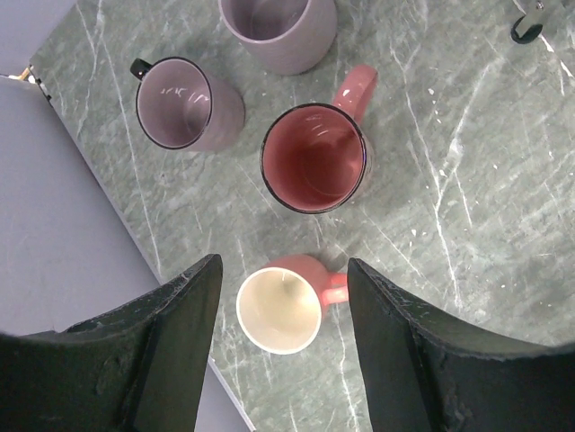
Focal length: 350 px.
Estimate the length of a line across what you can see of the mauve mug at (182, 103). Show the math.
Physical size ~ 11.3 cm
Edge pixels: (136, 103), (243, 103)
Size in pixels = 243 - 136 = 107 px
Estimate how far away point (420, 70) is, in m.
0.353
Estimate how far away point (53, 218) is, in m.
0.440
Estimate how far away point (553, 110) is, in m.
0.323
